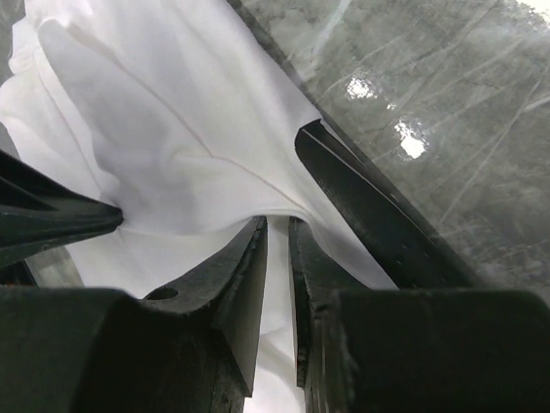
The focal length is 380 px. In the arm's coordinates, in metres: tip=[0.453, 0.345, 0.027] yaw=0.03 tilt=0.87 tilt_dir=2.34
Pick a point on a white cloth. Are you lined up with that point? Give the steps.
White cloth: pixel (143, 96)
Going straight down, the gripper lands at: (279, 223)
Error right in the image ≈ -0.086 m
Error up in the image ≈ 0.046 m
Image right, in the arm's axes = (cos(yaw), sin(yaw)) = (cos(0.03), sin(0.03)) = (1.000, 0.030)
Image up, in the arm's axes = (-sin(yaw), cos(yaw)) = (-0.030, 1.000)
Move = error right · image right + error up · image up = -0.086 · (1.000, 0.030) + 0.046 · (-0.030, 1.000) = (-0.087, 0.043) m
Target = tip + move = (0.453, 0.345) + (-0.087, 0.043) = (0.366, 0.388) m
Length of the move = √((-0.087)² + 0.043²) = 0.097 m
Lined up (within 0.02 m)? 0.097 ≥ 0.02, so no
